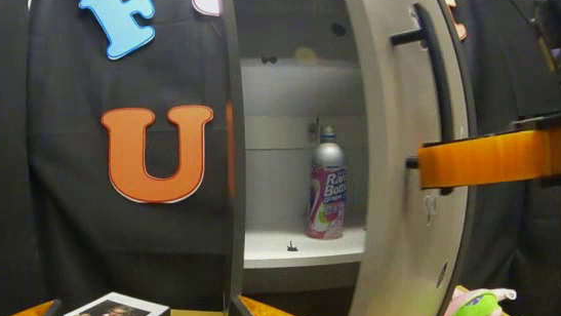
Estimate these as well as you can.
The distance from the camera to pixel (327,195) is 526 mm.
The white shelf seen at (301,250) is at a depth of 479 mm.
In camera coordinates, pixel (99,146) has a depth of 809 mm.
